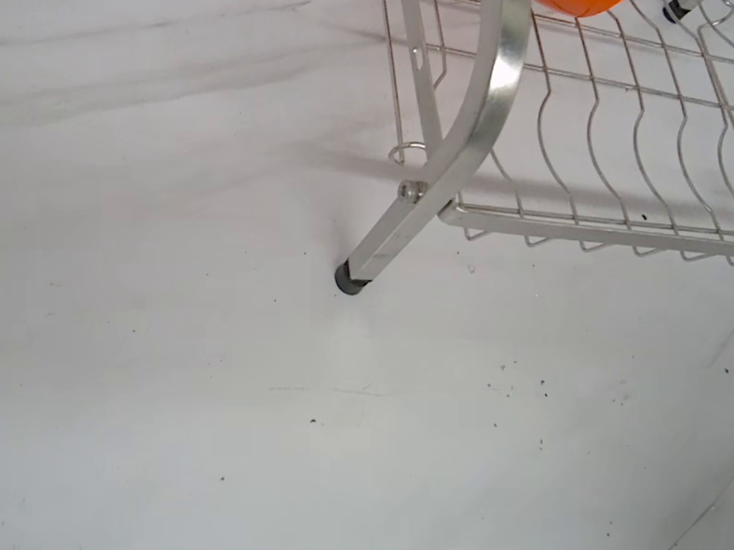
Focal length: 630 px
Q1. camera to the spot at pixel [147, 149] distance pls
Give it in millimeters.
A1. 295 mm

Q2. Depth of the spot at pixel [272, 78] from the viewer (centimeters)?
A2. 34 cm

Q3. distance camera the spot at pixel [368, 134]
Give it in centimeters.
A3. 36 cm

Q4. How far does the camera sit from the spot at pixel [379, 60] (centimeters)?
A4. 38 cm

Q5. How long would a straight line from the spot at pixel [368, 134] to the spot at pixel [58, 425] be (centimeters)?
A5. 22 cm

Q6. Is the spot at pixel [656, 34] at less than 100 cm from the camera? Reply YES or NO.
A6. YES

